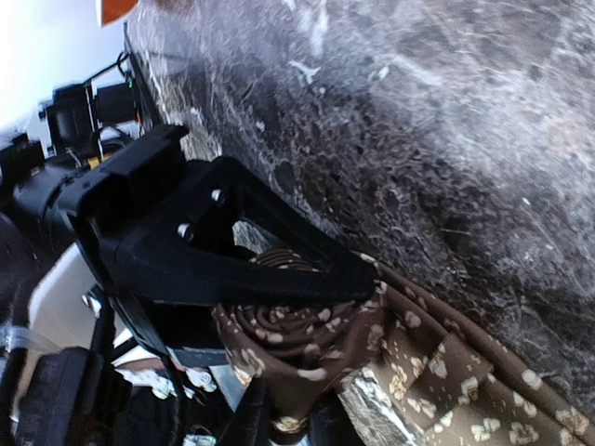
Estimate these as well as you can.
Q: Distance of the point at 12,254 from the lens? Reply in plain English.
A: Looks like 11.1 cm.
Q: Which is closer to where the photo was taken from, the point at 299,125 or the point at 204,132? Reply in plain English.
A: The point at 299,125, it seems.
Q: Can you tell how far the point at 297,135 is from the camera? Reply in plain English.
A: Depth: 12.5 cm.
Q: how far apart the point at 299,125 and the point at 12,254
Reply in plain English.
A: Around 14.6 cm.
Q: What's the difference between how far the point at 139,90 is and how far the point at 297,100 is from the camera? Reply in plain English.
A: My estimate is 26.3 cm.
